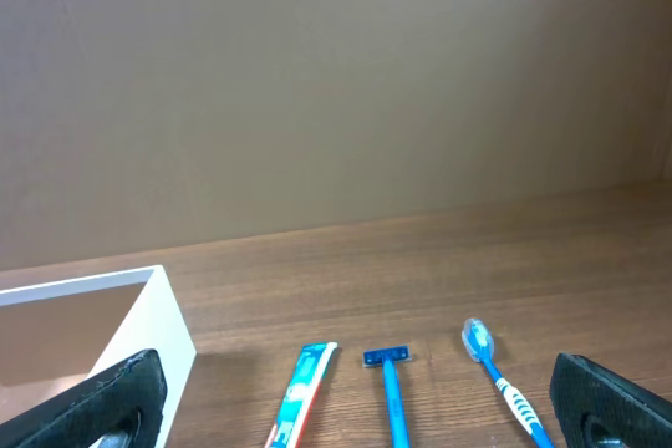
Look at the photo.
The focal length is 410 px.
### The gripper must shift which way to line up with the blue razor located at (385, 356), left or right? Tell me briefly.
From what I can see, right.

### Euclidean distance, fingertips → the toothpaste tube located at (315, 354)? I need it in cm. Tell me briefly.
About 27.9 centimetres.

### Relative to the gripper, how far over to the left or right is the blue toothbrush located at (478, 341)? I need it in cm. Tell me briefly.
That's 9.2 centimetres right.

### How far forward along the tool axis does the blue razor located at (385, 356) sit relative to the gripper's fingertips? I need it in cm. Tell me briefly.
Still 19.9 centimetres.

